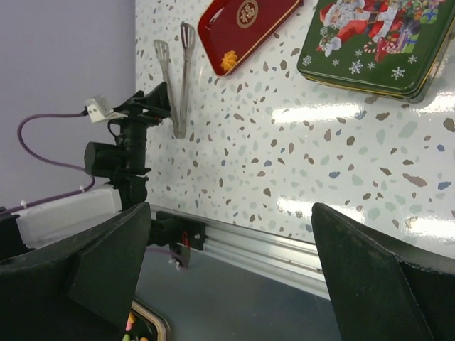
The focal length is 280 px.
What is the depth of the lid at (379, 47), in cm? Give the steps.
Physical span ≈ 17.0 cm
Endpoints: (303, 47), (439, 47)
Span in the image = 439 − 303 = 136 px
Distance from the camera = focal length × physical span / span in the image = 280 × 17.0 / 136 = 35.0 cm
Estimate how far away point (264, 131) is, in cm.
55.3
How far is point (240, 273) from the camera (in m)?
0.609
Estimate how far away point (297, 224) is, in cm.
51.4
